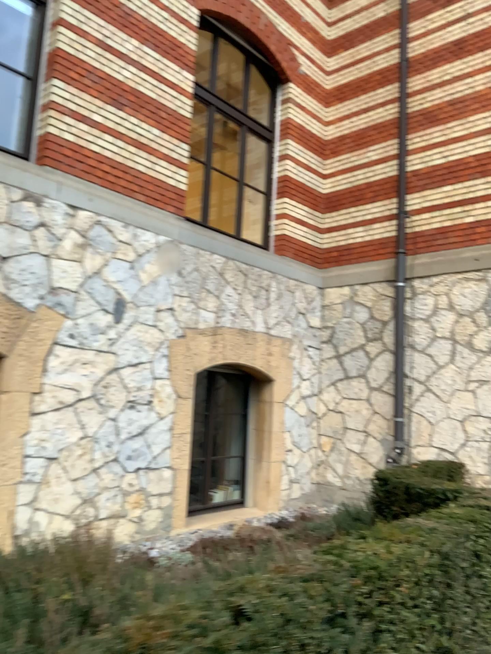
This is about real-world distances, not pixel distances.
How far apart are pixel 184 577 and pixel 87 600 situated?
756 mm

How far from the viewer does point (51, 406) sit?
438cm

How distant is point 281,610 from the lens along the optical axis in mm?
1580

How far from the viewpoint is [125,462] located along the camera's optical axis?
4.89m

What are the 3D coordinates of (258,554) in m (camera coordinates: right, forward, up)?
(0.08, 3.35, -1.44)

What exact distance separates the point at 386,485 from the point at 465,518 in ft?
4.52

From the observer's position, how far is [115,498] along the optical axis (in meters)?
4.79

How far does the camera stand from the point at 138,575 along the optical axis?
3.00 metres

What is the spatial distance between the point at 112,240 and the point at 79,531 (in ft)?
8.18

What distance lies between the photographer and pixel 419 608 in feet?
7.08

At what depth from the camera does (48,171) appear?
4559 millimetres

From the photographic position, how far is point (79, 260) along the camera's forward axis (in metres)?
4.66

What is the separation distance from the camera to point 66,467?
445cm

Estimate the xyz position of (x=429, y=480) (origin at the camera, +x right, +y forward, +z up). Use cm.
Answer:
(133, 393, -115)

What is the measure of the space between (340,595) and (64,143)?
425 cm

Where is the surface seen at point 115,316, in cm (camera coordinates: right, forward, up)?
(-115, 488, 3)

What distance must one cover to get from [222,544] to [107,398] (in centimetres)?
162

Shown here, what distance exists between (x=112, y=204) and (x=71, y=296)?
96cm
